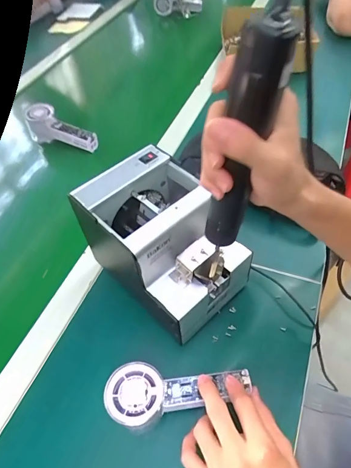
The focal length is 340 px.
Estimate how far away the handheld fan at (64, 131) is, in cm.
67.9
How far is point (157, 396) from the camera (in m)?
0.34
